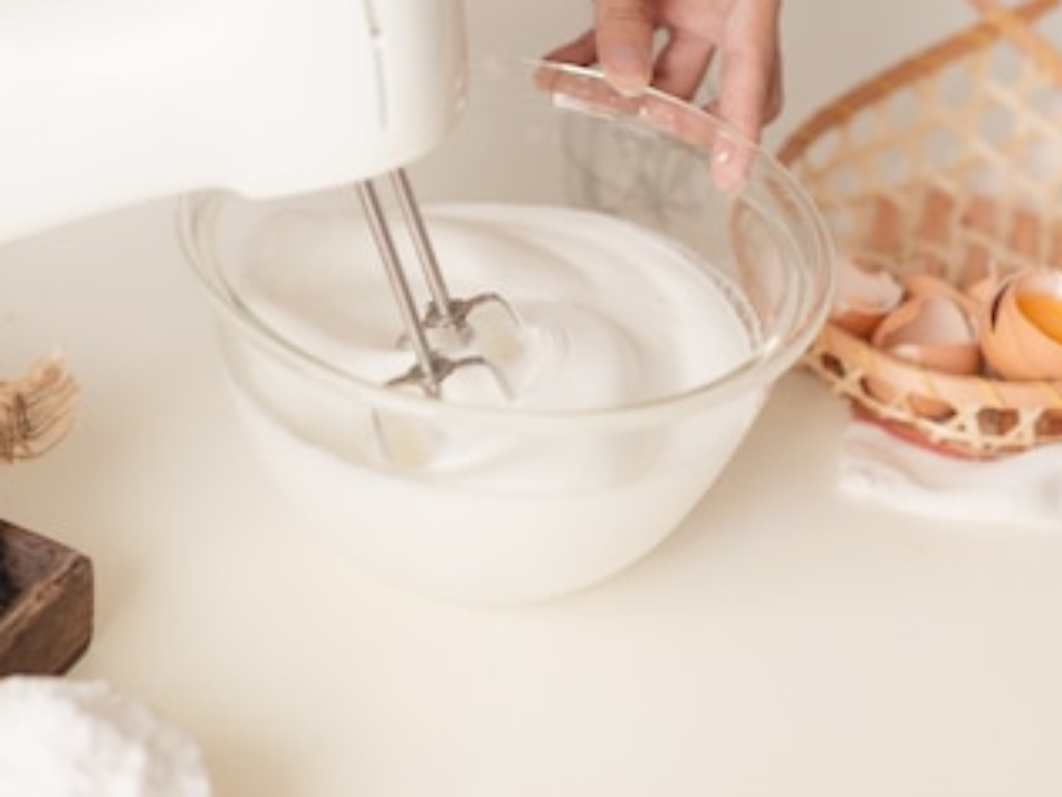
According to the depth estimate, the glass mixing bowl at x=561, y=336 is one hundred ten centimetres from the camera.
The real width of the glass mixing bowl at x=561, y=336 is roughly nineteen centimetres.
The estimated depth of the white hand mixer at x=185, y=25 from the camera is one hundred centimetres.
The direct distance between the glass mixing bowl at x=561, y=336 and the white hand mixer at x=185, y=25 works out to seventeen centimetres.
